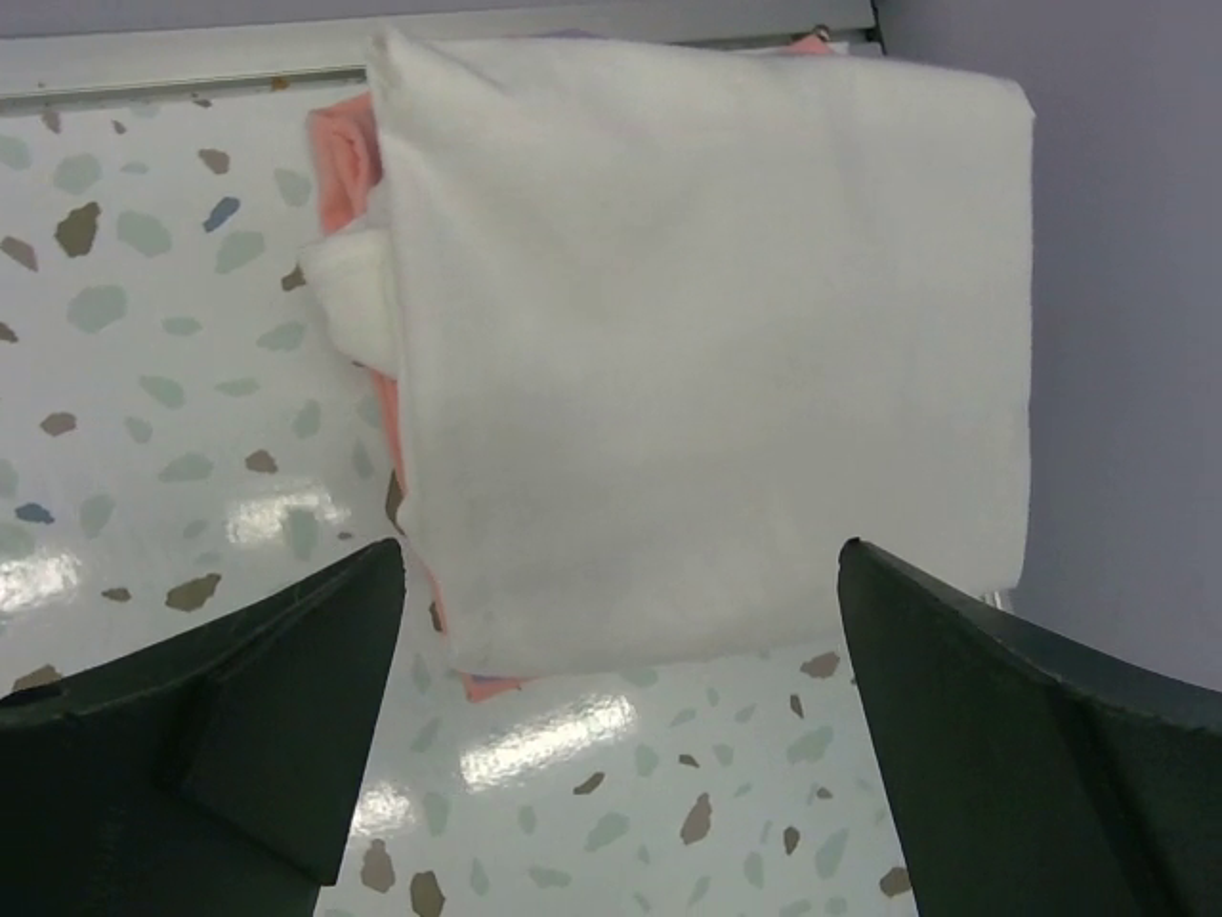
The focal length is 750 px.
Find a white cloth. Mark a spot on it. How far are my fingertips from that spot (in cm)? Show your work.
Where the fingertips would meet: at (619, 560), depth: about 14.9 cm
White cloth: at (715, 342), depth: about 25.7 cm
Forward = object depth - fingertip depth = 25.7 - 14.9 = 10.8 cm
Right of the fingertips: about 3.2 cm
Down from the fingertips: about -6.1 cm
Straight-line distance = sqrt(forward^2 + right^2 + down^2) = sqrt(10.8^2 + 3.2^2 + (-6.1)^2) = 12.8 cm
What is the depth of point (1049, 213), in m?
0.359
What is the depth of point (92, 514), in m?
0.259
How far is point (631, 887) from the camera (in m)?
0.319
